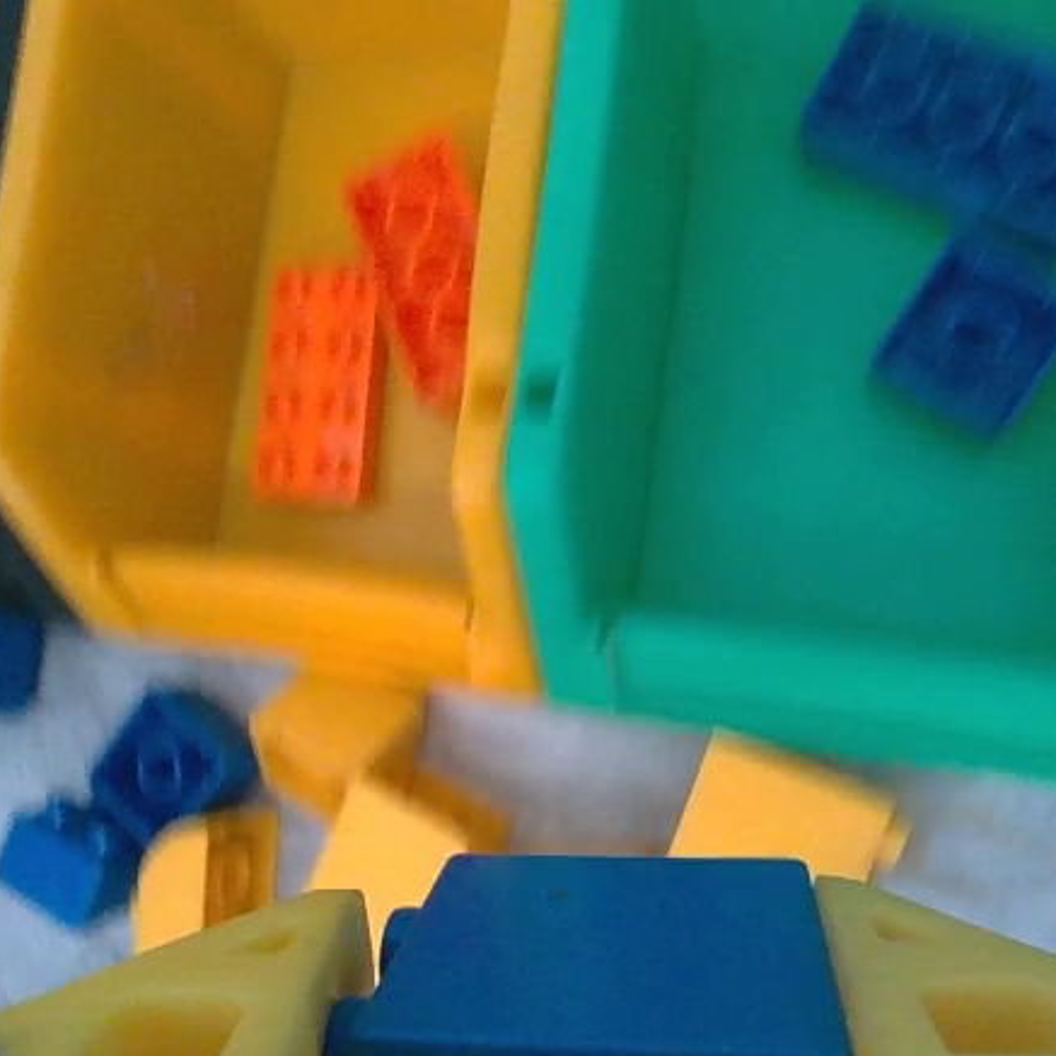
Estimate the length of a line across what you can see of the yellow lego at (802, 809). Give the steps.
Real size ≈ 4.1 cm
Edges: (692, 794), (898, 822)
Apparent size = √((898 - 692)² + (822 - 794)²) = 208 px
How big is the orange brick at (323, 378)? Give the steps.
Real size ≈ 6.2 cm
Edges: (312, 501), (333, 270)
Apparent size = √((333 - 312)² + (501 - 270)²) = 232 px
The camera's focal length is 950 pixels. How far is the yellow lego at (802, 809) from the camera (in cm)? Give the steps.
Depth = focal length · real size / apparent size = 950 · 4.1 / 208 = 18.7 cm
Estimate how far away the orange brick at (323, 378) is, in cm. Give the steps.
Depth = focal length · real size / apparent size = 950 · 6.2 / 232 = 25.4 cm
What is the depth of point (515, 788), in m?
0.240
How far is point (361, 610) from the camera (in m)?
0.206
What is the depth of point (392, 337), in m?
0.252
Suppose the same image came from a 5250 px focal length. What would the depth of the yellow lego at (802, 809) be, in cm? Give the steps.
Depth = focal length · real size / apparent size = 5250 · 4.1 / 208 = 103.5 cm
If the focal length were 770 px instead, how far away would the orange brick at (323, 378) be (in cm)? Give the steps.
Depth = focal length · real size / apparent size = 770 · 6.2 / 232 = 20.6 cm
